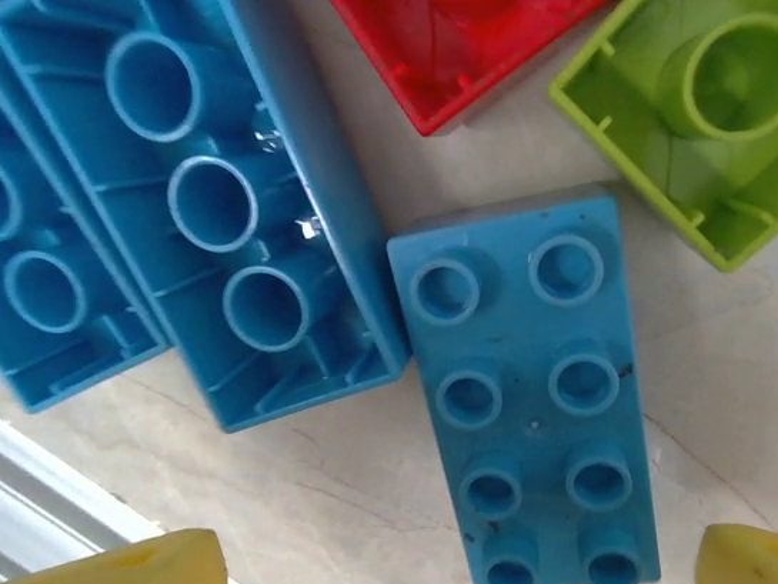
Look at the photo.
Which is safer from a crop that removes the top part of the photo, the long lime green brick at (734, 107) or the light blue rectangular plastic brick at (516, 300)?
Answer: the light blue rectangular plastic brick
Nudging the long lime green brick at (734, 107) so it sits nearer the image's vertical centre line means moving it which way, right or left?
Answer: left
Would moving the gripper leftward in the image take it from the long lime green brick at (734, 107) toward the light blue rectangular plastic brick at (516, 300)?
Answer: yes
